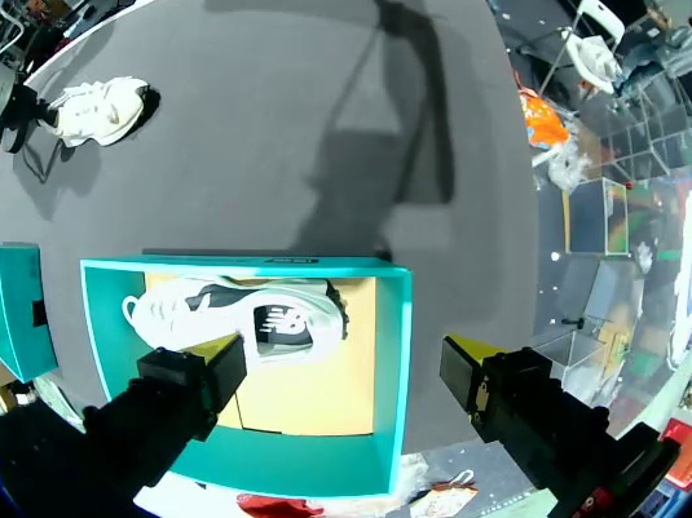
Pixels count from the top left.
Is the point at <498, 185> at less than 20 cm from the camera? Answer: no
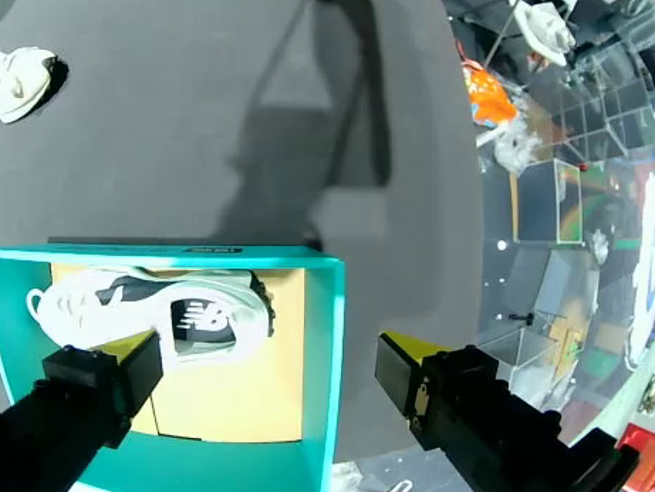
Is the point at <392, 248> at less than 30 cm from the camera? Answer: no
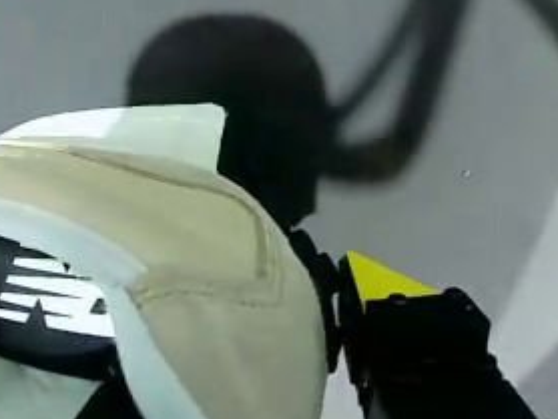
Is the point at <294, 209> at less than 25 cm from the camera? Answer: yes
